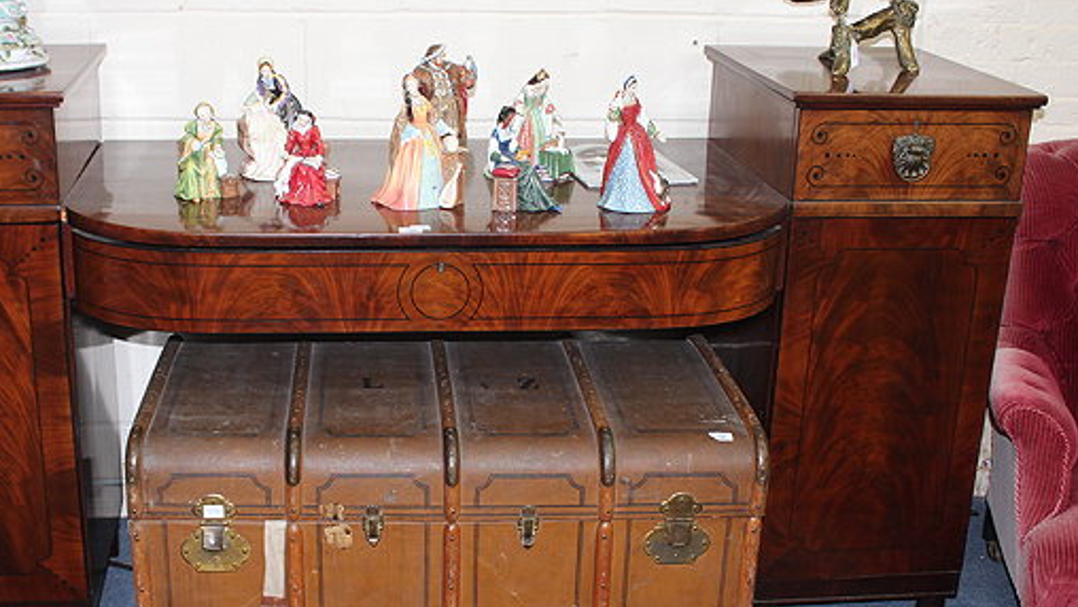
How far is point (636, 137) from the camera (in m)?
2.482
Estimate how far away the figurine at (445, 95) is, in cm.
267.6
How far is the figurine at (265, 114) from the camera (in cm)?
264.5
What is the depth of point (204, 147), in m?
2.518
